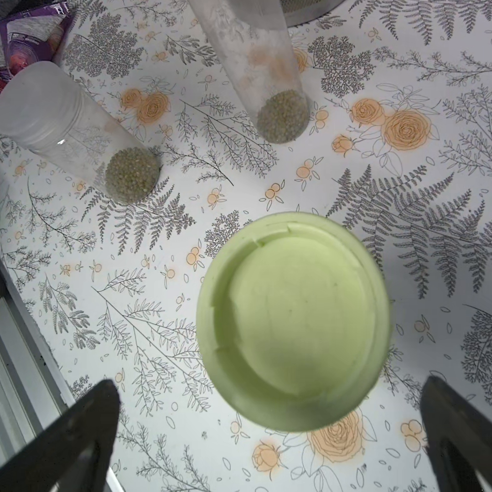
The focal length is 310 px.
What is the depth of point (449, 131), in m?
0.269
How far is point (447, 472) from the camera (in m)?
0.082
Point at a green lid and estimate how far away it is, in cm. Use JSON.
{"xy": [293, 304], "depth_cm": 12.8}
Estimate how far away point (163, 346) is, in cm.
27.6
